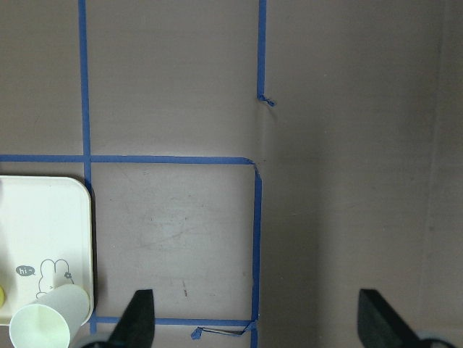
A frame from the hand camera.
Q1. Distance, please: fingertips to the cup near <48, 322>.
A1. That's about 442 mm.

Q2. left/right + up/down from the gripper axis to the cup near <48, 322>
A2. It's 276 mm to the left and 185 mm down in the gripper's frame.

